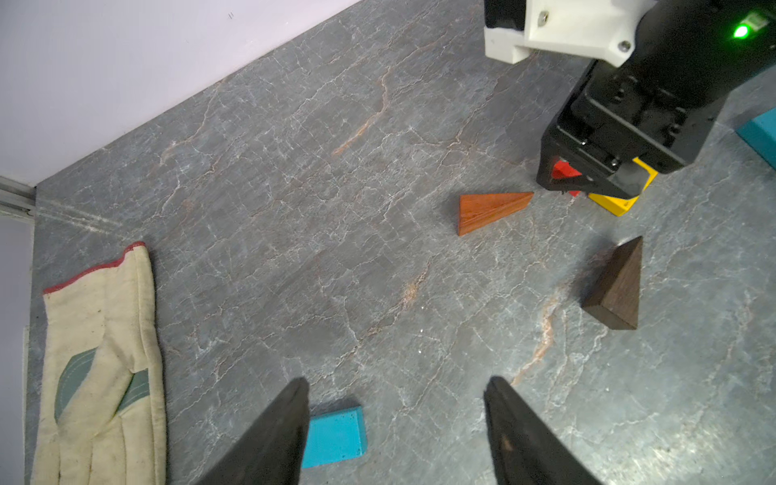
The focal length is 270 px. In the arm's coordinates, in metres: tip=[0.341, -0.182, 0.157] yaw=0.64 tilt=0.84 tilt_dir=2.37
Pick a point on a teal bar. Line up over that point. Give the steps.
Teal bar: at (334, 437)
Going straight down, the gripper lands at: (421, 366)
Offset right in the picture ≈ -0.069 m
Offset up in the picture ≈ -0.047 m
Picture right, in the arm's axes = (cos(yaw), sin(yaw)) = (cos(0.64), sin(0.64)) = (0.802, 0.597)
Picture up, in the arm's axes = (-sin(yaw), cos(yaw)) = (-0.597, 0.802)
Move = offset right × picture right + offset up × picture up = -0.069 × (0.802, 0.597) + (-0.047) × (-0.597, 0.802) = (-0.027, -0.079) m
New position = tip + move = (0.341, -0.182) + (-0.027, -0.079) = (0.314, -0.261) m
Distance to move = √((-0.027)² + (-0.079)²) = 0.083 m
Lined up before the move (within 0.02 m)? 0.083 ≥ 0.02, so no
